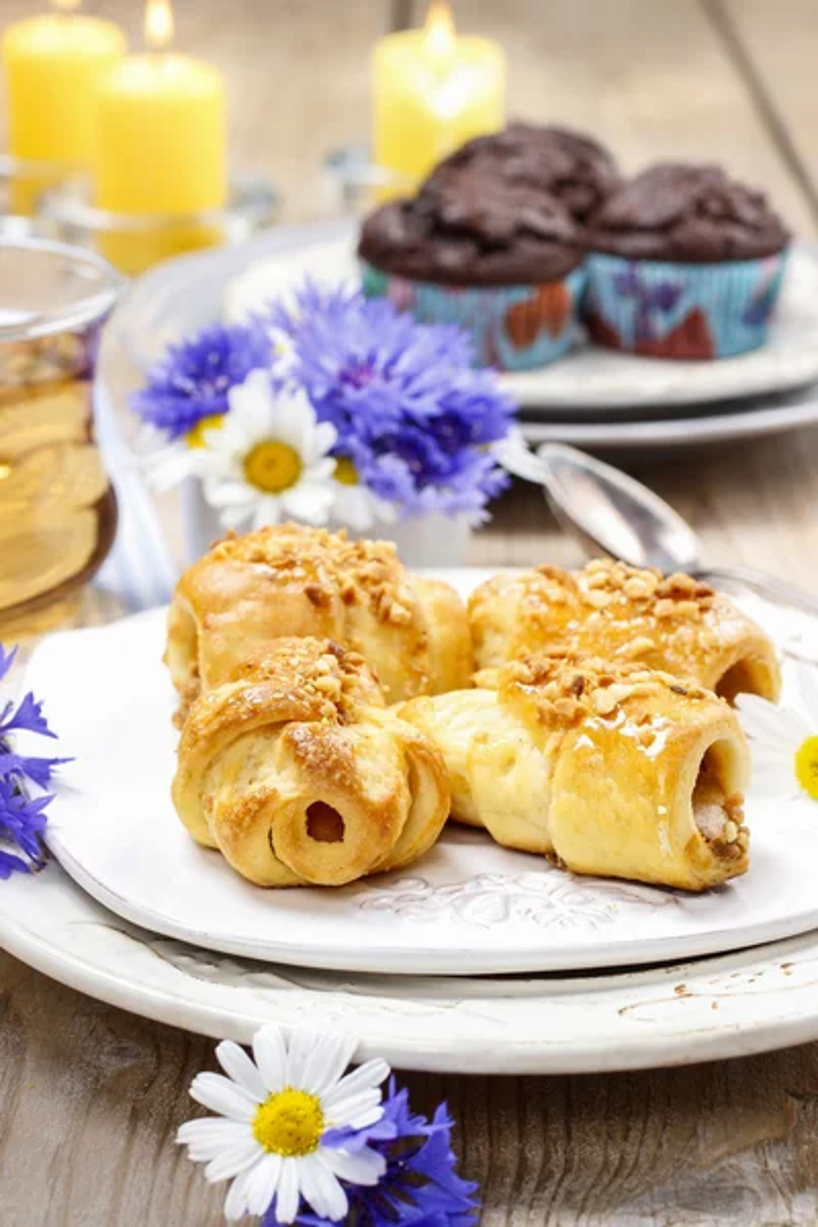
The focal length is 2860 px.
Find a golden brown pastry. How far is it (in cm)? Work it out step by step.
Position in the image: (598, 769)
Endpoints: (401, 704), (741, 814)
Size in pixels = sqrt((741 - 401)^2 + (814 - 704)^2) = 357 px
True size ≈ 7.8 cm
Distance from the camera = focal length * true size / size in pixels = 2860 * 7.8 / 357 = 62.5 cm
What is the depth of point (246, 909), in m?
0.608
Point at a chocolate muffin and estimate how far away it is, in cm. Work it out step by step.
Position in the image: (481, 262)
Endpoints: (379, 209), (575, 311)
Size in pixels = sqrt((575 - 379)^2 + (311 - 209)^2) = 221 px
True size ≈ 7.2 cm
Distance from the camera = focal length * true size / size in pixels = 2860 * 7.2 / 221 = 93.2 cm
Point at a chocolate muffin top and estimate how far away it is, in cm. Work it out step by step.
Position in the image: (475, 234)
Endpoints: (360, 238), (577, 234)
Size in pixels = sqrt((577 - 360)^2 + (238 - 234)^2) = 217 px
True size ≈ 7.1 cm
Distance from the camera = focal length * true size / size in pixels = 2860 * 7.1 / 217 = 93.6 cm
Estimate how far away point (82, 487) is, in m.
0.775
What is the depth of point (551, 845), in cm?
62.7
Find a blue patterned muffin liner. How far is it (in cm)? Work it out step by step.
Position in the image: (493, 313)
Endpoints: (365, 291), (577, 330)
Size in pixels = sqrt((577 - 365)^2 + (330 - 291)^2) = 216 px
True size ≈ 7.0 cm
Distance from the camera = focal length * true size / size in pixels = 2860 * 7.0 / 216 = 92.7 cm
